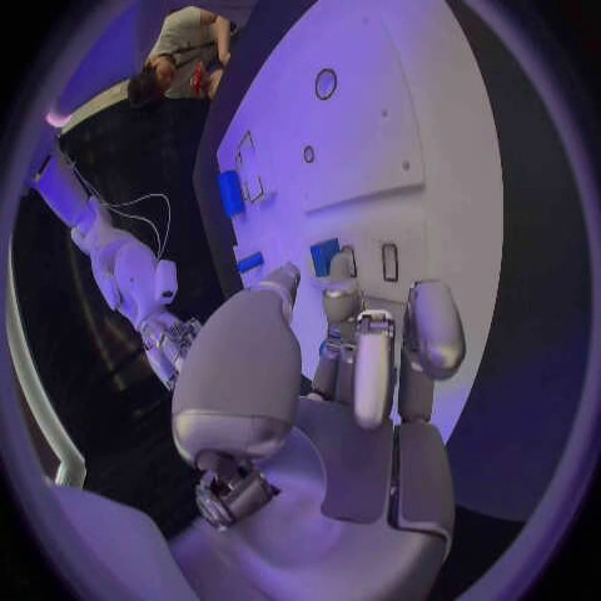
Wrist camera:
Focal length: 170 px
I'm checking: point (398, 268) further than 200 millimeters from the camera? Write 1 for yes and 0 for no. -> 0
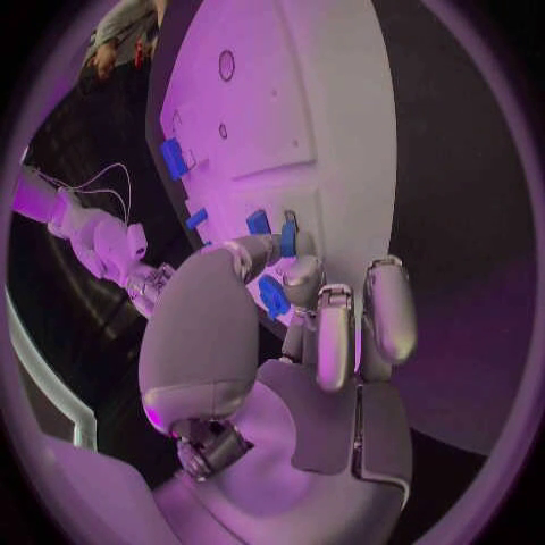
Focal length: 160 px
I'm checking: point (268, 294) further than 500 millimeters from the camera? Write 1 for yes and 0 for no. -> 0
